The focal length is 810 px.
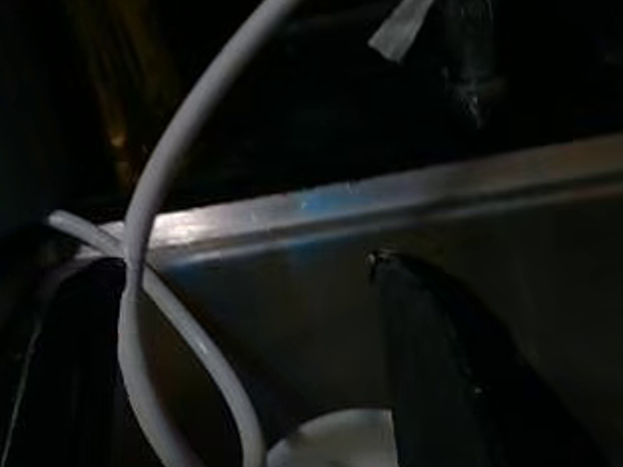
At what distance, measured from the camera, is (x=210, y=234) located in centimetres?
43.3

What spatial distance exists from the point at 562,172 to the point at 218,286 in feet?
0.595

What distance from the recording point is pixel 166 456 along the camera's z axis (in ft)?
0.938

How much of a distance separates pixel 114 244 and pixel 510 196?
0.207 meters

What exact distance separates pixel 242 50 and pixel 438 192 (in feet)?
0.495

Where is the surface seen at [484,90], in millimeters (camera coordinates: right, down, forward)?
(89, -76, 431)

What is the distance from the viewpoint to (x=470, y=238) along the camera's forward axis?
0.413 m

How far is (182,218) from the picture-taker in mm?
439

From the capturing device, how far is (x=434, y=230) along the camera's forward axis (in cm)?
41.4

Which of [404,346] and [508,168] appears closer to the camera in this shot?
[404,346]

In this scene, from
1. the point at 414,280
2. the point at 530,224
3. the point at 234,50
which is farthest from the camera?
the point at 530,224

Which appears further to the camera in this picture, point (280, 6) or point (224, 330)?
point (224, 330)

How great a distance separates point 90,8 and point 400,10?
0.161 metres

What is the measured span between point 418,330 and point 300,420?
1.254ft

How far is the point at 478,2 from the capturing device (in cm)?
37.5

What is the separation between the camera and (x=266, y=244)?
0.426 meters

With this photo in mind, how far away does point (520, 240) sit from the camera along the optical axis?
411mm

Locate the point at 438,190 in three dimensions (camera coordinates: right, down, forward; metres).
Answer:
(0.062, -0.023, 0.416)

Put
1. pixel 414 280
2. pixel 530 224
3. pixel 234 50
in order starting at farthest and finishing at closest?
pixel 530 224 > pixel 234 50 > pixel 414 280

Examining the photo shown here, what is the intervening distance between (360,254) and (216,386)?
0.347 ft

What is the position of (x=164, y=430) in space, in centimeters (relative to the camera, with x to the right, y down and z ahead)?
(-5.2, 6.9, 28.4)

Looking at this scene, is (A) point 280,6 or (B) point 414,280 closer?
(B) point 414,280

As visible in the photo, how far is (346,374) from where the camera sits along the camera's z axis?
451mm
